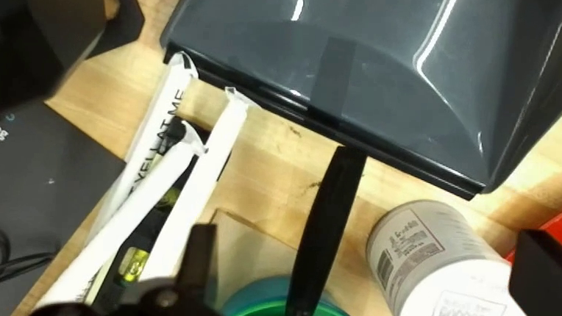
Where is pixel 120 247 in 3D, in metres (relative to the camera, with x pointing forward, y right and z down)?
(0.342, -0.103, 0.058)

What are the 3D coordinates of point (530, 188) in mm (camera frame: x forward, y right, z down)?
(375, 172, 21)

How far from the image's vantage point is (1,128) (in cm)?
32.6

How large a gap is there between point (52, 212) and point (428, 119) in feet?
0.80

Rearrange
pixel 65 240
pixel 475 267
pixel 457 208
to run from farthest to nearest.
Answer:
pixel 457 208, pixel 65 240, pixel 475 267

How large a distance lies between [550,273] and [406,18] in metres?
0.22

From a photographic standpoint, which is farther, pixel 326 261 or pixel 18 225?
pixel 18 225

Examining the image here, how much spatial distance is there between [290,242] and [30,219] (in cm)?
17.0

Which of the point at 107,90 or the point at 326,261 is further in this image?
the point at 107,90

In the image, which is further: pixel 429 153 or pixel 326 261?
pixel 429 153

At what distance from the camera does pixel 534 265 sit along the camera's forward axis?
0.15 metres

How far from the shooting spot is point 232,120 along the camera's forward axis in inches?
12.25

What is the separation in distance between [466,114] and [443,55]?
41 millimetres

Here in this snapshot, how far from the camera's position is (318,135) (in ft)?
1.16

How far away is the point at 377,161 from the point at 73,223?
0.20 metres

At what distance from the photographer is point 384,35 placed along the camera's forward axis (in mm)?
328

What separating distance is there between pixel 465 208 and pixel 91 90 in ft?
0.85

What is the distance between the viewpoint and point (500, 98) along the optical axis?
0.34 m

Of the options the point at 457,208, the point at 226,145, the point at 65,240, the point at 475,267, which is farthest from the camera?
the point at 457,208

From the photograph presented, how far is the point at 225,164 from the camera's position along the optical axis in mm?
332

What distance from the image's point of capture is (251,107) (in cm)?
34.3

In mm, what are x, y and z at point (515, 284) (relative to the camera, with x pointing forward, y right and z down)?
(159, 69, 37)

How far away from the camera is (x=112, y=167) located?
1.125 ft
